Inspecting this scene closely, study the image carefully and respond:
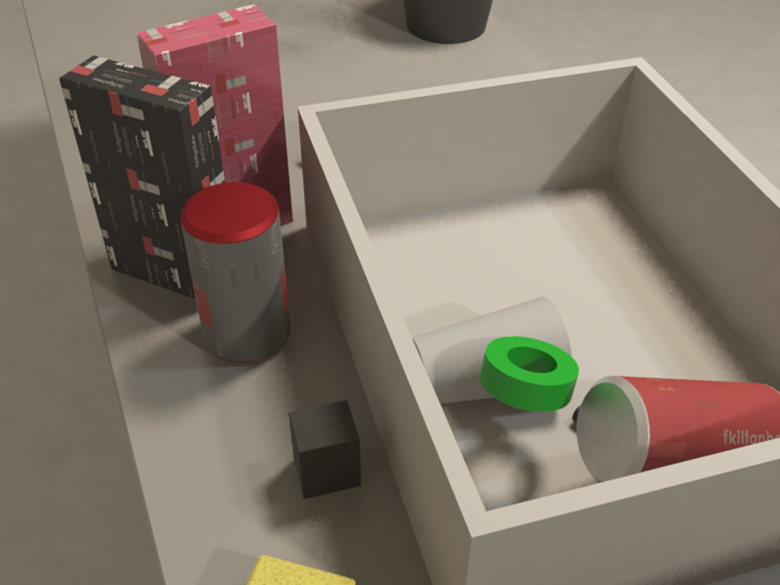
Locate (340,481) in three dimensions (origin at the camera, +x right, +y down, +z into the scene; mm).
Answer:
(-32, 121, 569)

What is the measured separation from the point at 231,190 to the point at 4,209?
4.623 ft

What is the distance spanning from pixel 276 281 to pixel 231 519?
165mm

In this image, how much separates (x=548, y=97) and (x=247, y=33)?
257mm

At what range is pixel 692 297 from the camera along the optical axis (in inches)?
27.94

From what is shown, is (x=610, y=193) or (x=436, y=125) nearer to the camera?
(x=436, y=125)

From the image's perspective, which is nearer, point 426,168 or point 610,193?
point 426,168

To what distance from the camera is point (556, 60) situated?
7.604 feet

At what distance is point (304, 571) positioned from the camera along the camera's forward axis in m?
0.501

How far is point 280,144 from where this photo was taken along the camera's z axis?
2.379 feet

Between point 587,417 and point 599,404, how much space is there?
0.047ft

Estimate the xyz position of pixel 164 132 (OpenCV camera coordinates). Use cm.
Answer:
(-15.3, -10.9, 60.2)

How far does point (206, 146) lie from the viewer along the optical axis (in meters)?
0.625

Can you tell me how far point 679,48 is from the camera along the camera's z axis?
2.371 metres

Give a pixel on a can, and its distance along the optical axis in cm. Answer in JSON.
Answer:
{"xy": [669, 422], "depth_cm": 50.2}

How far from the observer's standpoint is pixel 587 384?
64.1cm

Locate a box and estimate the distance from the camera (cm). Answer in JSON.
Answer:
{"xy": [143, 161], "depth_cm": 63.1}

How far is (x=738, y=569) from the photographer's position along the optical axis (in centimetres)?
52.8

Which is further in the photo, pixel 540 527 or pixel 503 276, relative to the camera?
pixel 503 276
